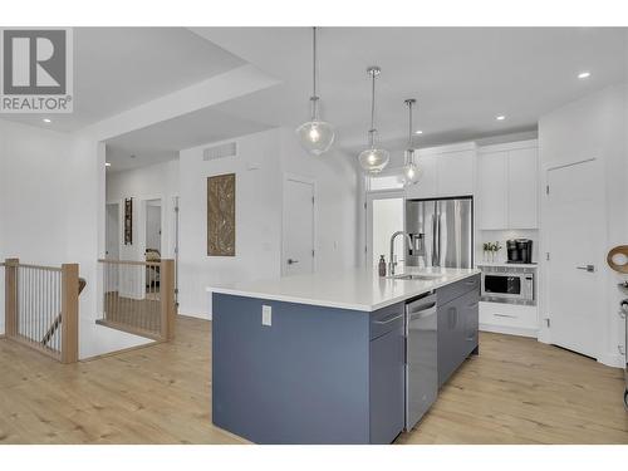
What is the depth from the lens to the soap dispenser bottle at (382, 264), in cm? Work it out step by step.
Edges: (382, 254), (382, 276)
Physical span across the line of sight ≈ 18.5 cm
Span in pixels = 276 − 254 = 22 px
Focal length ≈ 370 px
Depth = focal length × physical span / span in pixels = 370 × 18.5 / 22 = 311.1 cm
